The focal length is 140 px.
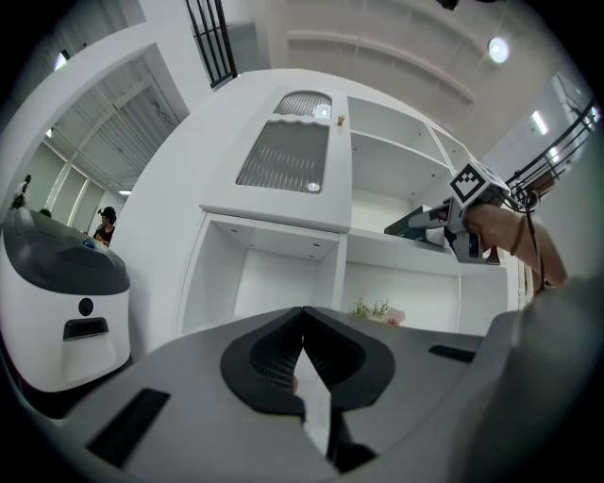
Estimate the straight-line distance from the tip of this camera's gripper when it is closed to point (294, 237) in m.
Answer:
0.17

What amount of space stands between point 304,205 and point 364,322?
0.21 meters

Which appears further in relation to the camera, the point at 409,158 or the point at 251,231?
the point at 409,158

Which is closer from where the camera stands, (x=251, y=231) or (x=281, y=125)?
(x=251, y=231)

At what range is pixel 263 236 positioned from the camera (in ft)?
0.99

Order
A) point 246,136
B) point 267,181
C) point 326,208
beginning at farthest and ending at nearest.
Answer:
point 246,136, point 267,181, point 326,208

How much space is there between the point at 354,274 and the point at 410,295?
246 mm

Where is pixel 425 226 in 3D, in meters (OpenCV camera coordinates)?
(0.242, -0.025, 0.226)

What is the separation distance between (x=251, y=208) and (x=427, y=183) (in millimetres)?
633

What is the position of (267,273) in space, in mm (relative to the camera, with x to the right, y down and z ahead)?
(-113, 112, 461)

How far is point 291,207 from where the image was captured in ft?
0.81

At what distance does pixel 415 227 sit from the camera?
0.25 m

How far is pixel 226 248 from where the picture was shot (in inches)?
13.38

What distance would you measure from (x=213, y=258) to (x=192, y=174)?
1.988 feet

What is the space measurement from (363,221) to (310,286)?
323 mm

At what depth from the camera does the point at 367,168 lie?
0.45 meters

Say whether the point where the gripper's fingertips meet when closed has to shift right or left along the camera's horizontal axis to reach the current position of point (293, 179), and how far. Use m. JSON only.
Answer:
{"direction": "left", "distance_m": 0.025}

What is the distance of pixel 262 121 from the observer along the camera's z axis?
33.5 centimetres

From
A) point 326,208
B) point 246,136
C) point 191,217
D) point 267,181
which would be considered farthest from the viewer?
point 191,217

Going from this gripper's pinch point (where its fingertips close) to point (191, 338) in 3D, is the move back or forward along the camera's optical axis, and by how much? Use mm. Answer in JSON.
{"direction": "back", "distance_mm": 55}

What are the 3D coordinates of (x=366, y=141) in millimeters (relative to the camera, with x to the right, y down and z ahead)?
(198, -297, 359)

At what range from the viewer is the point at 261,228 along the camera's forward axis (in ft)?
0.84

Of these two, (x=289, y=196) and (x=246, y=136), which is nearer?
(x=289, y=196)

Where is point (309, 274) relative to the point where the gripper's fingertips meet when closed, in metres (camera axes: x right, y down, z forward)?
(0.018, 0.063, 0.349)

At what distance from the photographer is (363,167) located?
1.493 feet

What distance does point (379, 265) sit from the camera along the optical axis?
1.514 feet

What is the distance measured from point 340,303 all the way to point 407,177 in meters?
0.53
